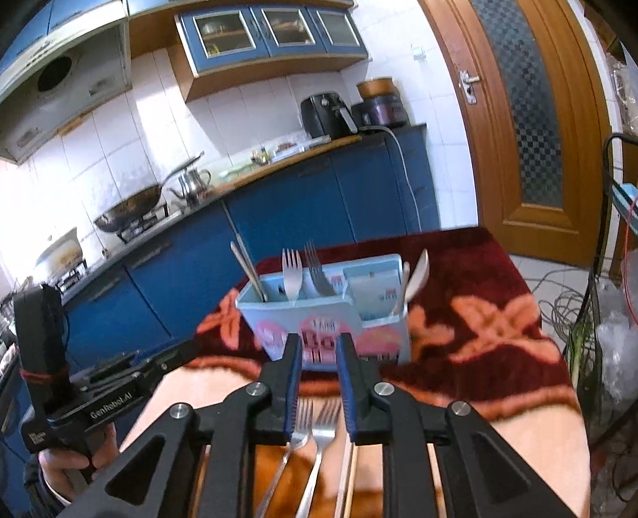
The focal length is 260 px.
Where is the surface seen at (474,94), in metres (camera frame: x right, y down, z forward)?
(0.756, -0.825, 0.884)

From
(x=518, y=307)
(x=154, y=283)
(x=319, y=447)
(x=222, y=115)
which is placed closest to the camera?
(x=319, y=447)

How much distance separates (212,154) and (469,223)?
1546 millimetres

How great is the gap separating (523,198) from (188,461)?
1503 mm

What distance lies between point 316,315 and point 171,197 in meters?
1.129

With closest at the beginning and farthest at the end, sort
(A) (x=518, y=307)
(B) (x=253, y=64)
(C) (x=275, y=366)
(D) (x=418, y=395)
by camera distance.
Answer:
1. (C) (x=275, y=366)
2. (D) (x=418, y=395)
3. (A) (x=518, y=307)
4. (B) (x=253, y=64)

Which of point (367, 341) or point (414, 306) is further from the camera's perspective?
point (414, 306)

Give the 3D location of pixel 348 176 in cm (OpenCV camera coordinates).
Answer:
(12.6, -35.5, 105.4)

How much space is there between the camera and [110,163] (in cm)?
84.9

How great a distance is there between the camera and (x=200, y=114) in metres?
1.063

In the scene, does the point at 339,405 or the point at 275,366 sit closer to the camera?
the point at 275,366

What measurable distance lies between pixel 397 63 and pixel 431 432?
170.7 cm

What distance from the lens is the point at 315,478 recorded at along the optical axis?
0.554 feet

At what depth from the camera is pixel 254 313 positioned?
28.0 centimetres

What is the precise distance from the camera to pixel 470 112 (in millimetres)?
960

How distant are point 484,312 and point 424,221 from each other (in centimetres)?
130.3

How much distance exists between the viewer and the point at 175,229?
69.1 centimetres

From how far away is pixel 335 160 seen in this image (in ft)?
3.276

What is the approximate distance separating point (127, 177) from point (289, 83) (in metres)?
1.066

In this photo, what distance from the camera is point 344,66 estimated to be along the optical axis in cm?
136.6

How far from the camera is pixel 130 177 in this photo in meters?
0.928

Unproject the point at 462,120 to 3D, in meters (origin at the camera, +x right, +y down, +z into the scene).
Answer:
(0.783, -0.779, 1.097)

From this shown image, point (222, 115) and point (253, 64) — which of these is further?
point (222, 115)
